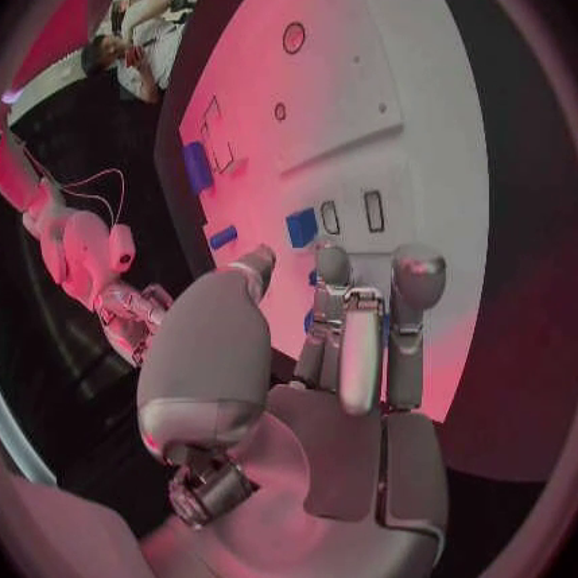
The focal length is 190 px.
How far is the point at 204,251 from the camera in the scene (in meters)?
0.420

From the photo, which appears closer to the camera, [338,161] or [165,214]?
[338,161]

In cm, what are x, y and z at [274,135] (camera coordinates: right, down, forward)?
(-1.3, -11.3, 14.3)

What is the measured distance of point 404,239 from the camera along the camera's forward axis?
0.109 metres

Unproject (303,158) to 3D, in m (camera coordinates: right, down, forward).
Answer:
(0.013, -0.086, 0.134)

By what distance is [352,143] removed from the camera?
0.361 feet

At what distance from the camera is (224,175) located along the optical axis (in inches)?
9.00

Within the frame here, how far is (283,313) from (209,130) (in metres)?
0.232

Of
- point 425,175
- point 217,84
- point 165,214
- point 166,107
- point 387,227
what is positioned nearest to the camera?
point 425,175

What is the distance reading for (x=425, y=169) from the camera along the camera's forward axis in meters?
0.085

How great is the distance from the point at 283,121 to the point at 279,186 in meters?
0.053

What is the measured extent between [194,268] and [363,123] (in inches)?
23.97

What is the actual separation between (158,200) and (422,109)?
77.9cm

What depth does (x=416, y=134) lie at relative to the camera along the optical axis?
79mm

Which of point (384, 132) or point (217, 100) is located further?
point (217, 100)

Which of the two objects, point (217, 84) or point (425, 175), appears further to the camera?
point (217, 84)

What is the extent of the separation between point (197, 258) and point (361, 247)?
491 mm

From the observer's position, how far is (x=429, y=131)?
0.073 metres

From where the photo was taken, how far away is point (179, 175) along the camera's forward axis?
1.160ft

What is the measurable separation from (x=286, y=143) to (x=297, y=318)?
0.591ft

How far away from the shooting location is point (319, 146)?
12.1 cm

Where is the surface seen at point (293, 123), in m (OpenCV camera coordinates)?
(0.004, -0.110, 0.125)

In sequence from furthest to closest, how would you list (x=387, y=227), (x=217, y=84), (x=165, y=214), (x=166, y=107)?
(x=165, y=214) > (x=166, y=107) > (x=217, y=84) > (x=387, y=227)
